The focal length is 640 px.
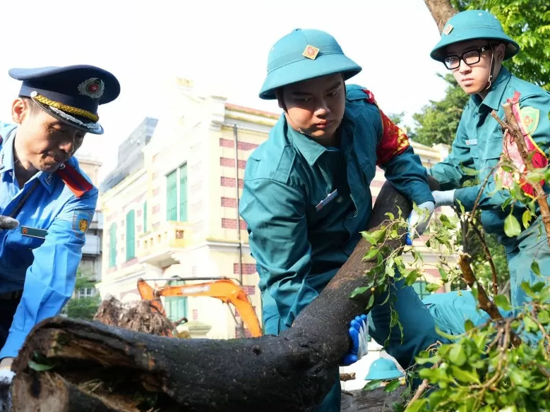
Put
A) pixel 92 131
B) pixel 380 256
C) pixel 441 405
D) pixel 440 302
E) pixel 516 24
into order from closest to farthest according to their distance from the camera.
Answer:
pixel 441 405 < pixel 380 256 < pixel 92 131 < pixel 440 302 < pixel 516 24

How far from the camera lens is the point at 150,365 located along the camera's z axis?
1.54 m

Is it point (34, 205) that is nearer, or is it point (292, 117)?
point (292, 117)

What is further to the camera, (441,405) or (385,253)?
(385,253)

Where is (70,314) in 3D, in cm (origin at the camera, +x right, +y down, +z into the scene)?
(-802, 425, 2519)

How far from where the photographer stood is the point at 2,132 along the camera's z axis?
3.23m

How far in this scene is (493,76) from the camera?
3.47 metres

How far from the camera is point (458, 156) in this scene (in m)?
3.67

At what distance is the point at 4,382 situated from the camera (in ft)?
8.26

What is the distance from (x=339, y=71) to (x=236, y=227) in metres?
15.4

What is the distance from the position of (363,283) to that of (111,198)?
78.8ft

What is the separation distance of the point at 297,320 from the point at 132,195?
21987 millimetres

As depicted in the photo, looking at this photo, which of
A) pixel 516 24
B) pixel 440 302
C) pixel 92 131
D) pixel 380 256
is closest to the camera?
pixel 380 256

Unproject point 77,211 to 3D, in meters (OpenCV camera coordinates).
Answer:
(-1.00, 0.03, 3.23)

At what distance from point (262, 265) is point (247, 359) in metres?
0.84

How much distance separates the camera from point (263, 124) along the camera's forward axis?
716 inches

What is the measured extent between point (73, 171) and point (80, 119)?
1.12 feet

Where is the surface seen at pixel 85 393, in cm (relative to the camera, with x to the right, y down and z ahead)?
(-43, 42, 146)

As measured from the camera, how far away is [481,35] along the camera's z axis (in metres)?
3.28

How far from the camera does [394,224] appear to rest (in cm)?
251

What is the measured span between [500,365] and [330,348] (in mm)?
746

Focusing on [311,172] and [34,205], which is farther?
[34,205]

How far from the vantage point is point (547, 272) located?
118 inches
